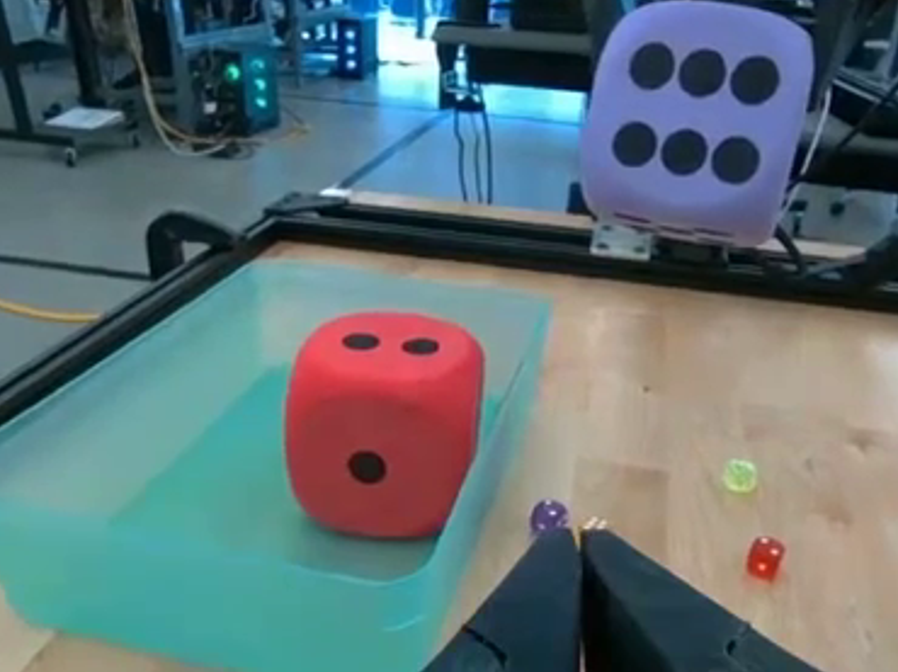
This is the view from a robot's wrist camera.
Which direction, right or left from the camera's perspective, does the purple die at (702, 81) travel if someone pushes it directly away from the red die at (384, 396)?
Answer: right
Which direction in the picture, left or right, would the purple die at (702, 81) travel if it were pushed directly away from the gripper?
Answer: right
